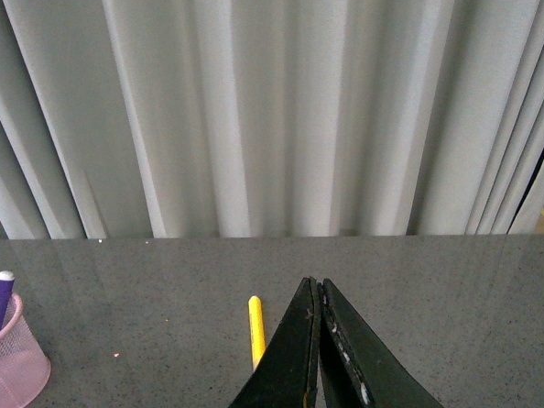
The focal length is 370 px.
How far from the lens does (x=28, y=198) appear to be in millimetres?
604

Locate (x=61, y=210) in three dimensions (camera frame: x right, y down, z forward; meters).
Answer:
(-0.351, 0.011, 0.612)

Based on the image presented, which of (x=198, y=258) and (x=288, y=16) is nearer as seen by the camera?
(x=288, y=16)

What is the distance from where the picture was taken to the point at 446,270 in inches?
21.62

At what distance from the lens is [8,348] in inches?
13.43

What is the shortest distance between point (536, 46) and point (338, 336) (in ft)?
1.797

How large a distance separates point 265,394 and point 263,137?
538 mm

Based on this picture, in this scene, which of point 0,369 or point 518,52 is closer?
point 0,369

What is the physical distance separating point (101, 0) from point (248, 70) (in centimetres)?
21.3

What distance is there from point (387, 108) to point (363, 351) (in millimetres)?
529

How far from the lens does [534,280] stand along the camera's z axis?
52.6 cm

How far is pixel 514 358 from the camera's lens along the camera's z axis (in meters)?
0.408

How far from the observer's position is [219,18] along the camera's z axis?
461mm

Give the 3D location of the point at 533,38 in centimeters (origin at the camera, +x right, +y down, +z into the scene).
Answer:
(32.7, -20.8, 44.9)

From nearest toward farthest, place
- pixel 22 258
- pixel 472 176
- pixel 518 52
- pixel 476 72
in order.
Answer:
pixel 518 52, pixel 476 72, pixel 472 176, pixel 22 258

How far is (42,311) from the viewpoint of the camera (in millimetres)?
492

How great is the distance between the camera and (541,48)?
18.00 inches

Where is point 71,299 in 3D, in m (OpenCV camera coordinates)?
(-0.281, 0.134, 0.513)

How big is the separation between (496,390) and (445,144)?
348 mm

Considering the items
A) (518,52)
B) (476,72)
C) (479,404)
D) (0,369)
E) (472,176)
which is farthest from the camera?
(472,176)

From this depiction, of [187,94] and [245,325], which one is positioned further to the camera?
[187,94]

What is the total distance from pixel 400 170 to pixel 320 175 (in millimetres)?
125

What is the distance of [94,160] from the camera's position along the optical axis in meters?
0.582
